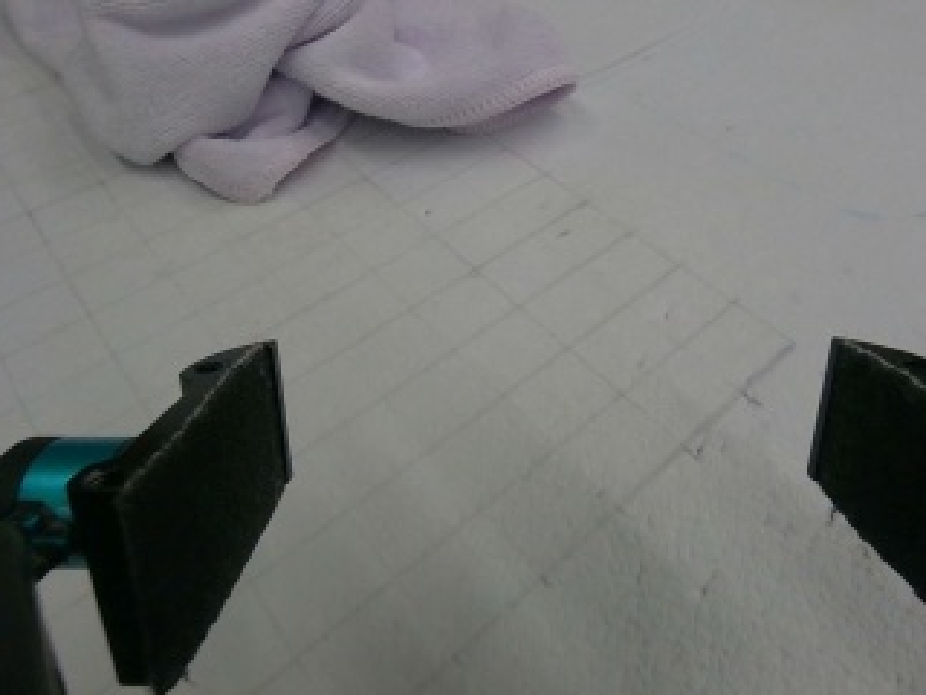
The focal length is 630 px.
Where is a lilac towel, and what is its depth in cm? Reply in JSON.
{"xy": [224, 82], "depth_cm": 20.3}
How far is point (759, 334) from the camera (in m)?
0.173
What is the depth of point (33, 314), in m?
0.178
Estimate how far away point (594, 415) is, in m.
0.157
